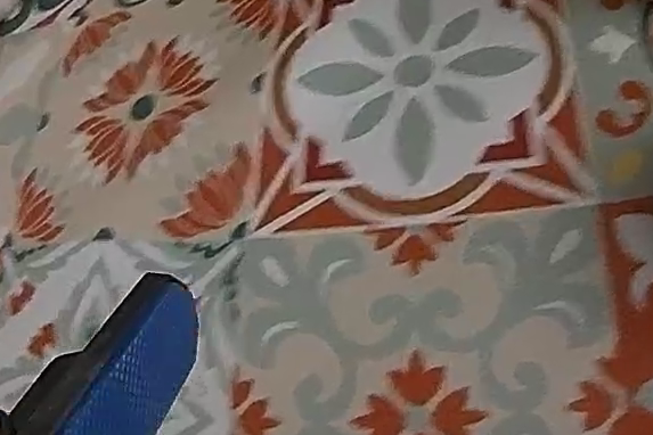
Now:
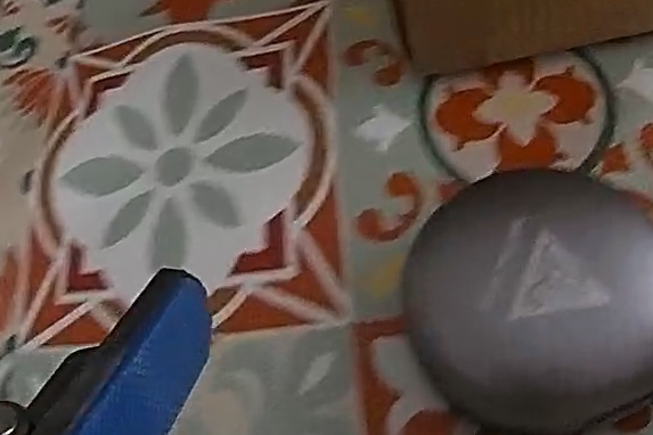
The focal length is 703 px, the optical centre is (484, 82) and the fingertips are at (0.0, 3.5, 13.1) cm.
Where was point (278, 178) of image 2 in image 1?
[520, 82]
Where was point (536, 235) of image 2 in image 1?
out of view
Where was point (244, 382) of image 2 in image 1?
[497, 255]
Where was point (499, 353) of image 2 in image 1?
out of view
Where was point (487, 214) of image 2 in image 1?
out of view
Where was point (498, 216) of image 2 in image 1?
out of view
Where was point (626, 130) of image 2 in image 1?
out of view
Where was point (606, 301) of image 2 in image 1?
out of view
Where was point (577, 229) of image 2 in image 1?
out of view
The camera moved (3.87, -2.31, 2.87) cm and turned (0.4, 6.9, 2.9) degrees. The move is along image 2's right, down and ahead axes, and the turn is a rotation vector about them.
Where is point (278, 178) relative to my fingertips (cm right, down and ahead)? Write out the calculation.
Same point in image 1: (520, 82)
Lens distortion: small
Without the rotation = (520, 82) rotated by (-0.4, -6.9, -2.9) degrees = (435, 87)
Disparity in x = 435 - 278 = 157 px
Pixels from centre = 435 - 484 = -49 px
Depth = (focal length * move right - pixels from centre * move ahead) / disparity = (703 * 3.87 - (-49) * 2.87) / 157 = (2720.61 - (-140.63)) / 157 = 2861.24 / 157 = 18.2 cm
Right of the camera ~ -5.5 cm
Down from the camera ~ 2.6 cm
From the fingertips = (right, down, depth) - fingertips = (-5.5, 2.6, 18.2) - (0.0, 3.5, 13.1) = (-5.5, -0.9, 5.1) cm
Between the fingers? no
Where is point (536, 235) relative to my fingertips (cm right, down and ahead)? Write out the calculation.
Same point in image 1: out of view, so can't triangulate
Depth ~ 12.9 cm
Right of the camera = (x - centre x) * depth / focal length = (536 - 484) * 12.9 / 703 = 1.0 cm
Down from the camera = (y - centre y) * depth / focal length = (235 - 82) * 12.9 / 703 = 2.8 cm
From the fingertips = (right, down, depth) - fingertips = (1.0, 2.8, 12.9) - (0.0, 3.5, 13.1) = (1.0, -0.7, -0.2) cm
Between the fingers? yes
